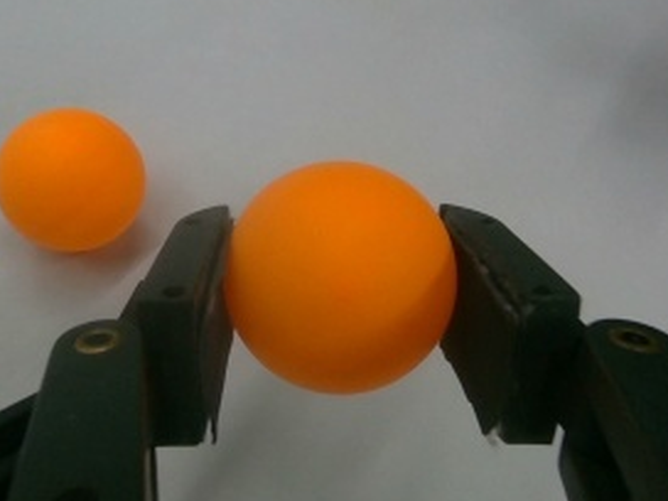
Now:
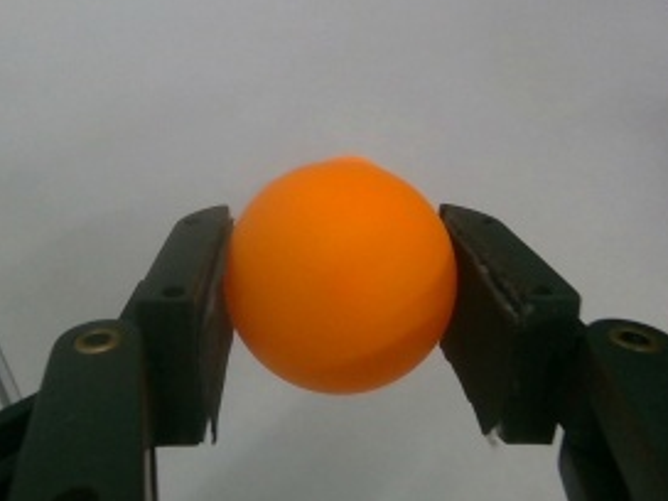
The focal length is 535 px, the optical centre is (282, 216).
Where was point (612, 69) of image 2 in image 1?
out of view
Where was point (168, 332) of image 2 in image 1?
on the gripper
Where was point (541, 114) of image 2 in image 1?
[384, 15]
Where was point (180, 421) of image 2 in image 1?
on the gripper
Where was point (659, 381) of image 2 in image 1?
on the gripper
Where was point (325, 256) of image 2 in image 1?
moved
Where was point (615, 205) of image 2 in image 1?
[476, 118]
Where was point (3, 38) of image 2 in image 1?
out of view
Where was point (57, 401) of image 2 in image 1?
on the gripper
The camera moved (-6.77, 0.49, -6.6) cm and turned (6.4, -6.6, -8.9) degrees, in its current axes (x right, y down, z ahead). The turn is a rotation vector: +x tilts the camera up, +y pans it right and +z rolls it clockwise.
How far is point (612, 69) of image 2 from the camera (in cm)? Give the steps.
Same point in image 1: out of view, so can't triangulate
Depth ≈ 38.2 cm
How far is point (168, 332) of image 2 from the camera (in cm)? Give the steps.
Same point in image 1: it moves with the camera, so can't triangulate
Depth ≈ 7.2 cm
